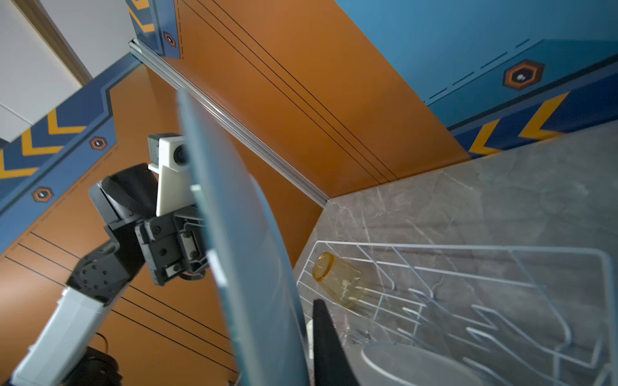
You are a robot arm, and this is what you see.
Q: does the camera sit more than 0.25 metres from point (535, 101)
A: Yes.
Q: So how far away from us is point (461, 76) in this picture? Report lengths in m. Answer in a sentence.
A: The range from the camera to point (461, 76) is 0.37 metres.
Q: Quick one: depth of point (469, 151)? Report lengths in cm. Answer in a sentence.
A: From the viewpoint of this photo, point (469, 151) is 47 centimetres away.
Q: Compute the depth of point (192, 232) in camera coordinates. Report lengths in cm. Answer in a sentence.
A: The estimated depth of point (192, 232) from the camera is 23 centimetres.
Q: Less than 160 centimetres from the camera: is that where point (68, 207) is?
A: Yes.
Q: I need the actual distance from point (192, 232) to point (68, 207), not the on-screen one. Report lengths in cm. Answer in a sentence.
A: The estimated distance from point (68, 207) to point (192, 232) is 74 centimetres.
